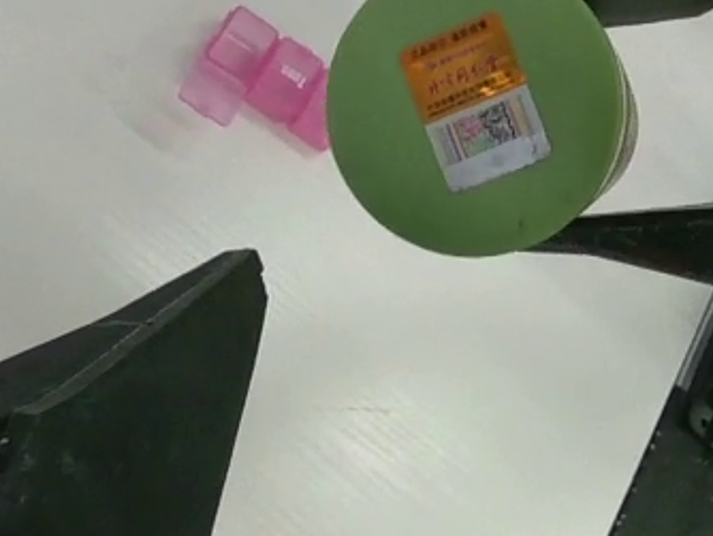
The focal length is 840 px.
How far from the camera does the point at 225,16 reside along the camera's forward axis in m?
0.47

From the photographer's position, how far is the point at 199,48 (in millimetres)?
458

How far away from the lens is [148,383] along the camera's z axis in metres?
0.11

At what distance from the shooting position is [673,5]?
0.19 meters

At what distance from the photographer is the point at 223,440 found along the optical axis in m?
0.14

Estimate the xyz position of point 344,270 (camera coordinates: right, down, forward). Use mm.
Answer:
(-5, 0, 469)

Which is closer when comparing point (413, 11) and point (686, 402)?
point (413, 11)

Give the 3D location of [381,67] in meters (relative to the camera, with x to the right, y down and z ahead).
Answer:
(0.004, -0.033, 0.136)

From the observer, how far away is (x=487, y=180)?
132mm

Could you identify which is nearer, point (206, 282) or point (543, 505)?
point (206, 282)

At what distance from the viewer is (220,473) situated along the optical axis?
0.14 m

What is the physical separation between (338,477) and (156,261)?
142mm

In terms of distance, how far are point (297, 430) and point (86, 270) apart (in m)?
0.13

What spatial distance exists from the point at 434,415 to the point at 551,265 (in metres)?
0.13

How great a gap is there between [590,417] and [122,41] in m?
0.35

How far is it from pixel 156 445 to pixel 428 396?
371mm

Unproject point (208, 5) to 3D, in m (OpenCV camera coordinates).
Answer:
(-0.081, -0.145, 0.465)

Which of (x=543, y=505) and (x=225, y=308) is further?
(x=543, y=505)

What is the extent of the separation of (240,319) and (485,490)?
14.43 inches

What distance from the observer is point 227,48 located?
0.44 metres

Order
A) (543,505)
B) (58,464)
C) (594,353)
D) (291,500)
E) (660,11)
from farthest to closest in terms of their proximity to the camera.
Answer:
(594,353) → (543,505) → (291,500) → (660,11) → (58,464)

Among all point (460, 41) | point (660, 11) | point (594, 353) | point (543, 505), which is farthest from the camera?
point (594, 353)

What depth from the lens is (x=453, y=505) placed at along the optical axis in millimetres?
470
